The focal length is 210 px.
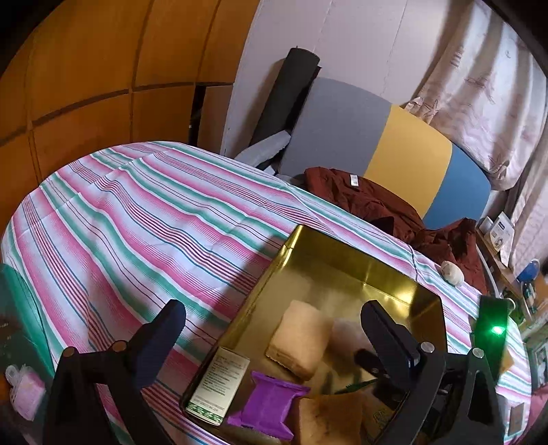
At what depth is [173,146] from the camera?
50.4 cm

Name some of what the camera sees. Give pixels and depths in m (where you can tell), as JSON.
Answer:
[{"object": "cloth", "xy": [137, 212], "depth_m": 0.300}, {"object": "tan packet", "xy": [329, 418]}, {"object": "purple packet", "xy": [271, 404], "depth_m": 0.132}, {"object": "dark red garment", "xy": [370, 201], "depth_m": 0.772}, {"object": "small green-and-white carton", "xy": [219, 383], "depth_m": 0.142}, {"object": "beige wrapped cake", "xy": [298, 339], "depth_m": 0.187}]

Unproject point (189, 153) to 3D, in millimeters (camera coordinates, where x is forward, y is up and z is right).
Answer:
(490, 227, -218)

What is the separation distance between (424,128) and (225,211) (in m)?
0.976

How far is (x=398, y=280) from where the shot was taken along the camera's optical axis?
28.1 cm

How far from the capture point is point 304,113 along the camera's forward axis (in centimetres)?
83.0

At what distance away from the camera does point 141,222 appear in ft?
0.946

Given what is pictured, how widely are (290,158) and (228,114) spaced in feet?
2.059

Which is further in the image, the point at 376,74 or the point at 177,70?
the point at 376,74

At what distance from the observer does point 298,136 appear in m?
0.878

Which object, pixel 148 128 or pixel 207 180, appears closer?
pixel 207 180

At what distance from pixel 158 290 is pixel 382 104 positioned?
3.439 ft

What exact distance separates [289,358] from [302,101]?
105.8cm

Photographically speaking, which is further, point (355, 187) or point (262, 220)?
point (355, 187)

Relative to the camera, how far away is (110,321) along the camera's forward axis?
0.550 ft

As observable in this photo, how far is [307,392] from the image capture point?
0.151m

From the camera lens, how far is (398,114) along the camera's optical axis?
701 millimetres

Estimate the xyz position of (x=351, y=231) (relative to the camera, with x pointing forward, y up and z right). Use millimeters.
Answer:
(410, 16, 164)
